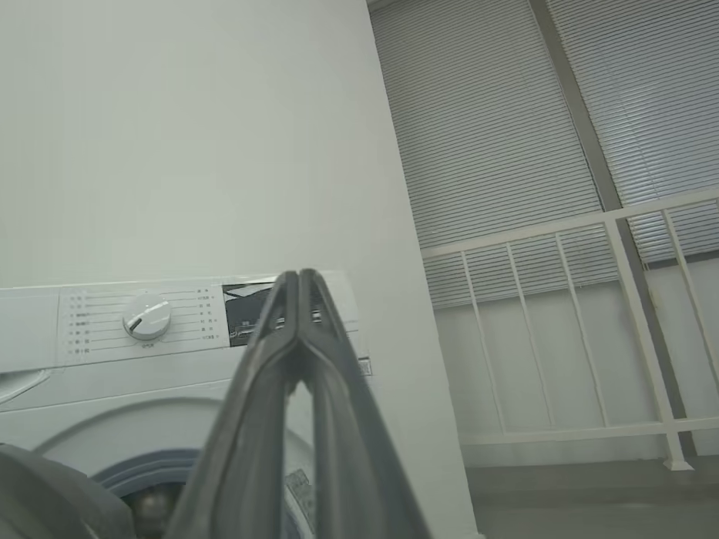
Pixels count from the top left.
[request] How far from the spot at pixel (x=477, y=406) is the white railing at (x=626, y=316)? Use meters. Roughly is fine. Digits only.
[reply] 0.7
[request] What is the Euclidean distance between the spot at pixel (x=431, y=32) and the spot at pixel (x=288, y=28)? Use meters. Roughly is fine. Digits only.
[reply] 0.9
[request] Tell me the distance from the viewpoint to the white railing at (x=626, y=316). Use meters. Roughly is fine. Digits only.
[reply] 1.6
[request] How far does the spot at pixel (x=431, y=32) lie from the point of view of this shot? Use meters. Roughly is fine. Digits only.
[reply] 1.8
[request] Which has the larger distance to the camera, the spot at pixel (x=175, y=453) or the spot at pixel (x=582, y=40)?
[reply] spot at pixel (x=582, y=40)
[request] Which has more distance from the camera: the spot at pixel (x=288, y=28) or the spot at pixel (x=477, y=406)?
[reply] spot at pixel (x=477, y=406)
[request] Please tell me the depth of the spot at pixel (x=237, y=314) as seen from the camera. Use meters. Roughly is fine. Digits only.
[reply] 0.5
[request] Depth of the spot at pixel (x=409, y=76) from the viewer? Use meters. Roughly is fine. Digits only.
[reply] 1.8
